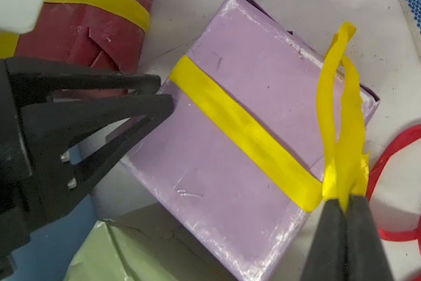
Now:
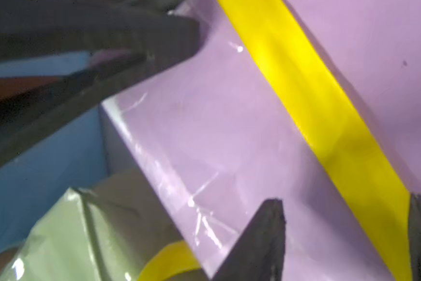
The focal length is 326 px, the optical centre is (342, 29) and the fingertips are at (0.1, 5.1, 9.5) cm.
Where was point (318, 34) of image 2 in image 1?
[227, 86]
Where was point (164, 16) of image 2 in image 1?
[152, 94]
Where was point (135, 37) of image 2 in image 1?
[146, 107]
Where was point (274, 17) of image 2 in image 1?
[206, 84]
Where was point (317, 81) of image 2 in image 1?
[231, 108]
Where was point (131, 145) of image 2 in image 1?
[137, 173]
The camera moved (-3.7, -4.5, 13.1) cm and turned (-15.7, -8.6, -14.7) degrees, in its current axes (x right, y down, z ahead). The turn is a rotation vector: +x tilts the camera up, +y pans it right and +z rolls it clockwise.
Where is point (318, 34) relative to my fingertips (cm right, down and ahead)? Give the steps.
Match in image 1: (227, 86)
Lens distortion: small, but non-square pixels can throw off triangulation
Depth ≈ 10.6 cm
Right of the camera = (x - centre x) × depth / focal length = (318 - 342) × 10.6 / 326 = -0.8 cm
Down from the camera = (y - centre y) × depth / focal length = (34 - 29) × 10.6 / 326 = 0.2 cm
Offset = (right, down, depth) - fingertips = (-0.8, 0.2, 10.6) - (0.1, 5.1, 9.5) = (-0.9, -4.9, 1.1) cm
If I closed now, would that point be between the fingertips? no
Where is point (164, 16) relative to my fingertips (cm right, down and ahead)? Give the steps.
Match in image 1: (152, 94)
Lens distortion: small, but non-square pixels can throw off triangulation
Depth ≈ 10.0 cm
Right of the camera = (x - centre x) × depth / focal length = (164 - 342) × 10.0 / 326 = -5.5 cm
Down from the camera = (y - centre y) × depth / focal length = (16 - 29) × 10.0 / 326 = -0.4 cm
Offset = (right, down, depth) - fingertips = (-5.5, -0.4, 10.0) - (0.1, 5.1, 9.5) = (-5.6, -5.5, 0.5) cm
If I closed now, would that point be between the fingertips? no
